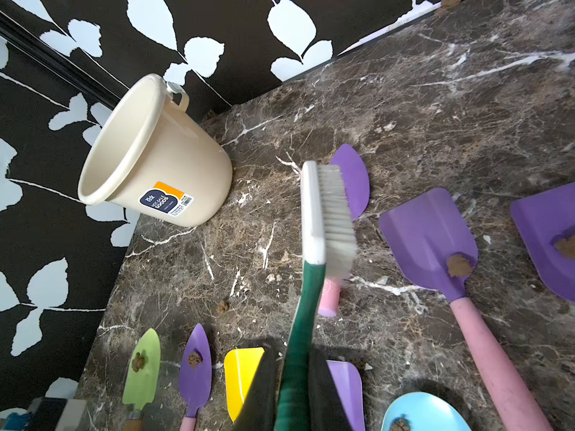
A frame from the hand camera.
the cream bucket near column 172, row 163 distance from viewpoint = 35.7 centimetres
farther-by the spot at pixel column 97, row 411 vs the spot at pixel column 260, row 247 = 7.8 centimetres
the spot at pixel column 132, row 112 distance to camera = 44.2 centimetres
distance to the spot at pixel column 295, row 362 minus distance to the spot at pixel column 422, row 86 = -23.9 centimetres
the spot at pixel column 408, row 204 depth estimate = 25.6 centimetres
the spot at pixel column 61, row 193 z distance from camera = 58.9 centimetres
